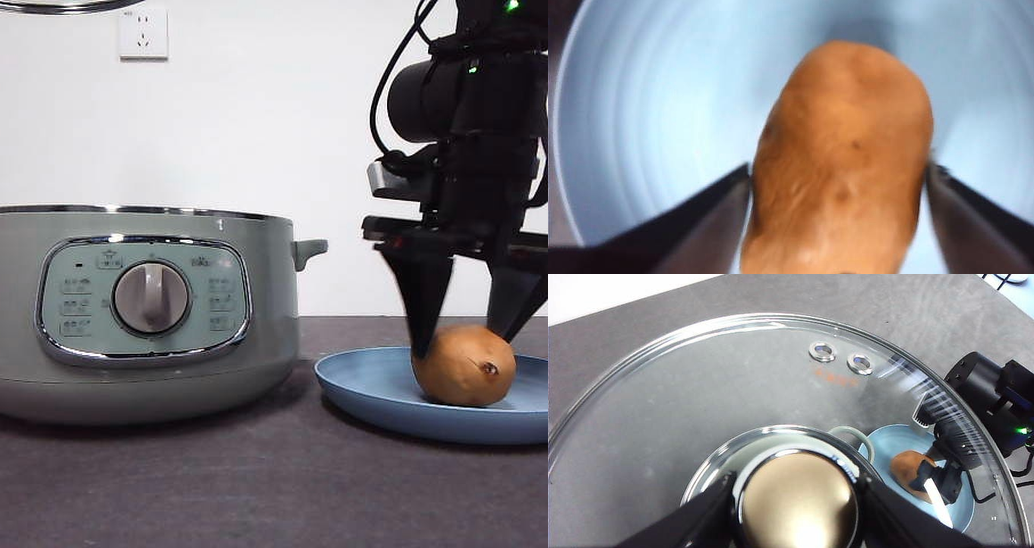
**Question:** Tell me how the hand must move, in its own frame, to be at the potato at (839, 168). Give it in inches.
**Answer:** left 0.0 / up 0.7 / back 1.0

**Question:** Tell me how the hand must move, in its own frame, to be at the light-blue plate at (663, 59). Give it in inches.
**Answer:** left 2.6 / up 1.2 / forward 1.3

